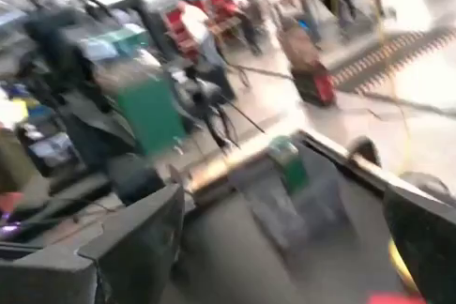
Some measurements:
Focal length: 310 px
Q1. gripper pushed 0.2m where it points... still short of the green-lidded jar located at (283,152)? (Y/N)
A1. Y

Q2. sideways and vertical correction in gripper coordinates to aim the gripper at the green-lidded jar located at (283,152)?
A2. right: 0.035m, down: 0.143m

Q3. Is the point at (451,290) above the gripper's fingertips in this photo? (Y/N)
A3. N

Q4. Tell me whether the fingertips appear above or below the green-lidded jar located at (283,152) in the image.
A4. below

